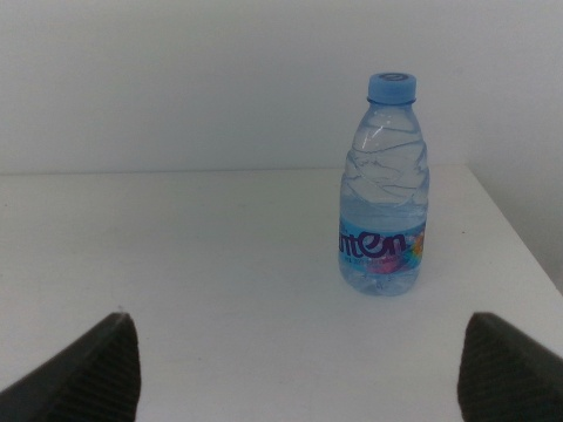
Project the fingertip-to-bottle vector onto the approach axis: how long is it? Use m. Leave out the unit. -> 0.251
does the gripper need to shift left to line up with the bottle -> No.
